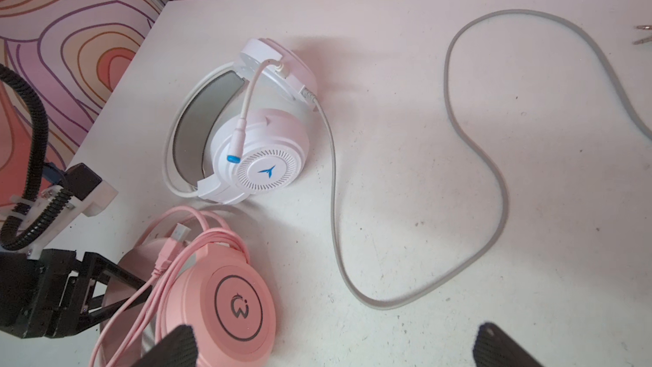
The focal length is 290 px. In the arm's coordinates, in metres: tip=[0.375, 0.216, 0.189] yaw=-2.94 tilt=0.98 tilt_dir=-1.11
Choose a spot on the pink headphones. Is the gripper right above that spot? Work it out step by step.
Pink headphones: pixel (216, 298)
Spot straight below the gripper: (408, 333)
Gap right in the picture ≈ -0.137 m
Gap up in the picture ≈ 0.025 m
Picture right, in the arm's axes = (cos(yaw), sin(yaw)) = (cos(-2.94), sin(-2.94)) = (-0.980, -0.200)
Picture up, in the arm's axes = (-sin(yaw), cos(yaw)) = (0.200, -0.980)
Move = gap right × picture right + gap up × picture up = -0.137 × (-0.980, -0.200) + 0.025 × (0.200, -0.980) = (0.139, 0.003) m
Target = tip + move = (0.375, 0.216) + (0.139, 0.003) = (0.514, 0.219) m
Distance to move = √(0.139² + 0.003²) = 0.139 m
Lined up (within 0.02 m)? 0.139 ≥ 0.02, so no
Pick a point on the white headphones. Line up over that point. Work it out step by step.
White headphones: pixel (236, 155)
Spot straight below the gripper: (408, 333)
Gap right in the picture ≈ -0.088 m
Gap up in the picture ≈ 0.106 m
Picture right, in the arm's axes = (cos(yaw), sin(yaw)) = (cos(-2.94), sin(-2.94)) = (-0.980, -0.200)
Picture up, in the arm's axes = (-sin(yaw), cos(yaw)) = (0.200, -0.980)
Move = gap right × picture right + gap up × picture up = -0.088 × (-0.980, -0.200) + 0.106 × (0.200, -0.980) = (0.107, -0.086) m
Target = tip + move = (0.375, 0.216) + (0.107, -0.086) = (0.482, 0.130) m
Distance to move = √(0.107² + (-0.086)²) = 0.137 m
Lined up before the move (within 0.02 m)? 0.137 ≥ 0.02, so no
